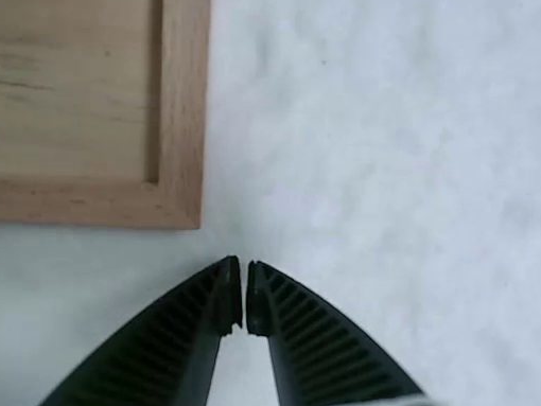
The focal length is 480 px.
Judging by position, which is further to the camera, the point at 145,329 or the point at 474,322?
the point at 474,322

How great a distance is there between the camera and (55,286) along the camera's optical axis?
12.1 centimetres

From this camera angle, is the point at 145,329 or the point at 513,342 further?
the point at 513,342

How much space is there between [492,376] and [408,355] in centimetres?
2.5

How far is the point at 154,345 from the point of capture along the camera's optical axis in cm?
9.4

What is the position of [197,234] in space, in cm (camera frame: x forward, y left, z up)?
(12.1, 1.8, -0.8)

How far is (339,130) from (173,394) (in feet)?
0.231

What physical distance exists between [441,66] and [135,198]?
0.080 meters

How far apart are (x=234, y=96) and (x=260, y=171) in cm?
1.9

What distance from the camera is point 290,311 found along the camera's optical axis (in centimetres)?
10.3

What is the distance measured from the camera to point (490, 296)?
0.422 ft

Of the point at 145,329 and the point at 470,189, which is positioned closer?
the point at 145,329

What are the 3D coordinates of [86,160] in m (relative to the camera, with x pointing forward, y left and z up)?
(0.112, 0.043, 0.010)

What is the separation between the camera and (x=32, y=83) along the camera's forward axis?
0.109m

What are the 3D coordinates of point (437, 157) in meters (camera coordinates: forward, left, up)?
(0.120, -0.042, 0.011)

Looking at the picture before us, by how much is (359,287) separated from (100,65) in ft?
0.274

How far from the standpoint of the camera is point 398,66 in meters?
0.115

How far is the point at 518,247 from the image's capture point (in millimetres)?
127

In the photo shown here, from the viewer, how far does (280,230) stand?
4.79 inches

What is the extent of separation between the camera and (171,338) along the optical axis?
96 mm

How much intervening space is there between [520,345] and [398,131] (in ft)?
0.229
